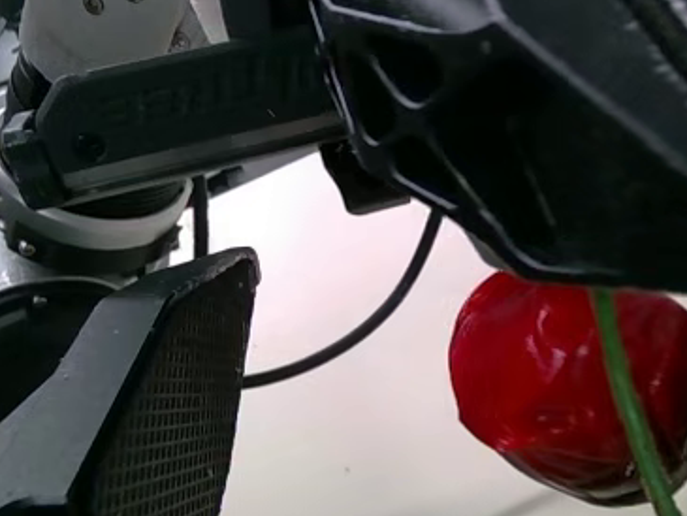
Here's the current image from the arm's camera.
Query: is the cherry at (582,388) closer than 8 inches to the camera
Result: Yes.
Query: Tell me the distance between the camera and the spot at (36,185). I need it in inches.
Result: About 4.6 inches.
Query: Give the depth of the spot at (339,494) relative to the camera. I need it in inches.
Result: About 13.6 inches.
Query: What is the depth value of the spot at (232,117), in inches?
Result: About 4.3 inches.
Query: Range to the spot at (544,454), in inches?
Result: About 3.3 inches.
Query: Measure the straight-line distance from the cherry at (582,388) to the spot at (36,185). I need it in inches.
Result: About 3.4 inches.
Query: how far is it the spot at (339,494) to the spot at (544,454)
I need it in inches.
Result: About 10.9 inches.
